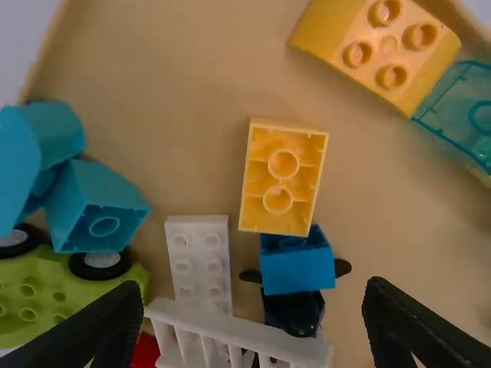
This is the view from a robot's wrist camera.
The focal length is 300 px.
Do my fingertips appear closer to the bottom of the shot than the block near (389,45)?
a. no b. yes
b
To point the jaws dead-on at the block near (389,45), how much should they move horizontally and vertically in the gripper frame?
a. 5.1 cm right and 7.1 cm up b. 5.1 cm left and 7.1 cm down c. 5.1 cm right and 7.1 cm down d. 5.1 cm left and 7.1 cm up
a
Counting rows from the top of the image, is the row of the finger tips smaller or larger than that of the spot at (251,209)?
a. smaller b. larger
b
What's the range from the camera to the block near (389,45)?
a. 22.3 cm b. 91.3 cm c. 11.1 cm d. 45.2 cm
c
